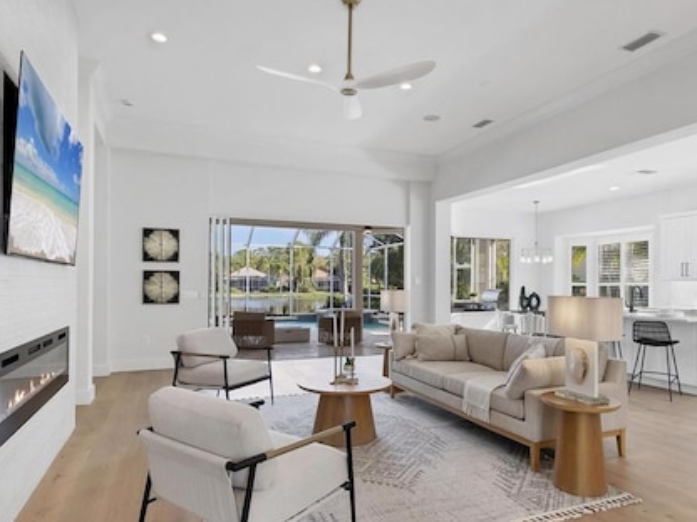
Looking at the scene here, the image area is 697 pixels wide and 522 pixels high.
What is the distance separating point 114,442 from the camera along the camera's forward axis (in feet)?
12.5

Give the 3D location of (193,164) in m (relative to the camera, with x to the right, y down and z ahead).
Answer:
(-2.12, -1.32, 7.21)

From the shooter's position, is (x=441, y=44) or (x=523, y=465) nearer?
(x=523, y=465)

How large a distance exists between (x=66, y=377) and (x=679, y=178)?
847cm

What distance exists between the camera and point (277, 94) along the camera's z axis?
5.69 metres

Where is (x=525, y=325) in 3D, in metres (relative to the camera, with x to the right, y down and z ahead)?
(2.98, 1.09, 8.49)

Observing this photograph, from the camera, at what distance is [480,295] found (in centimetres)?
1127

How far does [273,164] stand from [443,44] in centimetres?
364

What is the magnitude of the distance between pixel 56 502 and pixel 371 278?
7.40 m

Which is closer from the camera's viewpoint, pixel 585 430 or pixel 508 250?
pixel 585 430

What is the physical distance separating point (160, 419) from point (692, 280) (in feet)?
28.2

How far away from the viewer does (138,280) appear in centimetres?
693

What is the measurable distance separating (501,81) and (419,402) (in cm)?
333

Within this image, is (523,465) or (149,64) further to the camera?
(149,64)

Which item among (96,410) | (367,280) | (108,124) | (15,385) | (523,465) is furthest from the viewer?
(367,280)

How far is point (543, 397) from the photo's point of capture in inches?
121

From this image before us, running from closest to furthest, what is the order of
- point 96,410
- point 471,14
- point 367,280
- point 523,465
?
point 523,465, point 471,14, point 96,410, point 367,280

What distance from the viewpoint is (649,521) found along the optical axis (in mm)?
2491

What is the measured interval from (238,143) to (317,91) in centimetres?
206

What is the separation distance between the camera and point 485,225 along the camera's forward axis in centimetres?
1107

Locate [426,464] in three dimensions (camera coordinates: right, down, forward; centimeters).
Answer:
(52, 134, 331)

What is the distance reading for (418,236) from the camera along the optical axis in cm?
856

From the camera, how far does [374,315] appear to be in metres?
10.4
